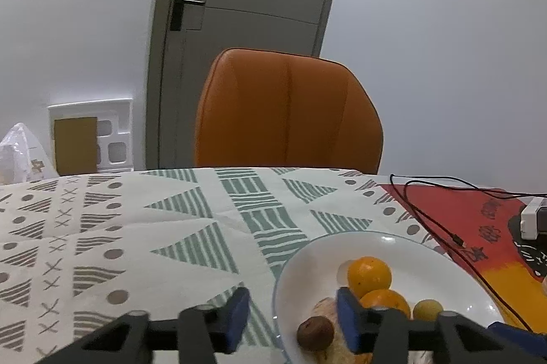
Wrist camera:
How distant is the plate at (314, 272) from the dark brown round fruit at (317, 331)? about 6.5 cm
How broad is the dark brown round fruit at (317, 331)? about 2.5 cm
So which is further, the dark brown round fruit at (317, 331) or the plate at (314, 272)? the plate
